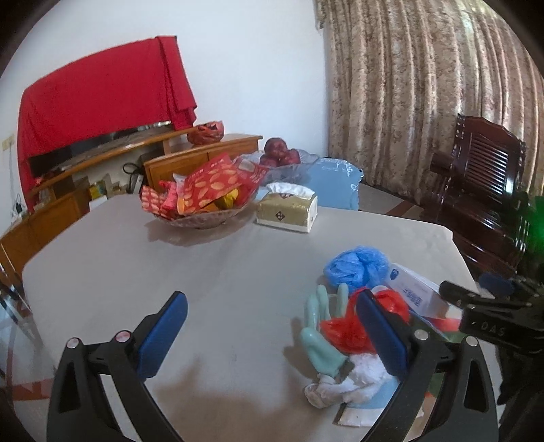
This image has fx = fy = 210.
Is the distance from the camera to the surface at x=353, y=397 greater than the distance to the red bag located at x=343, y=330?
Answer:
No
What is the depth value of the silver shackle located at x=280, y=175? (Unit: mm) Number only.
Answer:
Not in frame
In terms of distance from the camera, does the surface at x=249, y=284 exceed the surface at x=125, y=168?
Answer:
No
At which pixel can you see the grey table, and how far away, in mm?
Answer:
x=204, y=272, 340 mm
